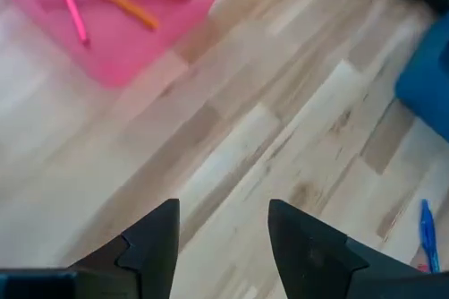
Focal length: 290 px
the blue pen side-to-side offset from the gripper axis: 27.1 cm to the right
the pink bin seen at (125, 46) lateral offset from jaws: 9.9 cm to the left
remaining stroke from the fingertips to the blue pen: 21.8 cm
